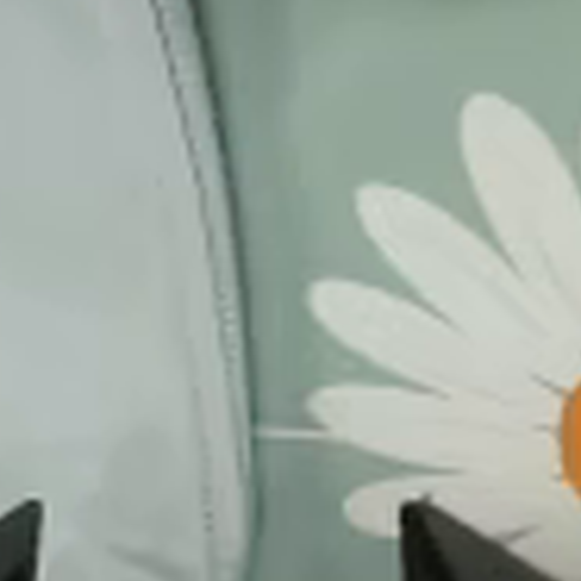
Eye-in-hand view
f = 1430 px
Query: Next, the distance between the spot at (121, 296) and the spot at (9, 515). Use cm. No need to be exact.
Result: 7
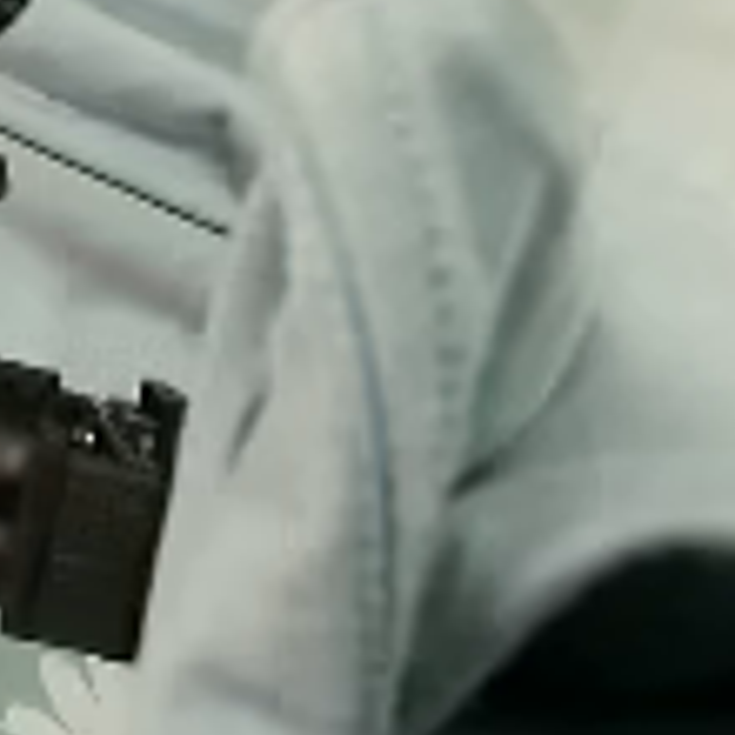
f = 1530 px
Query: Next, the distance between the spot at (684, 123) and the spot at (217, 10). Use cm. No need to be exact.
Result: 14
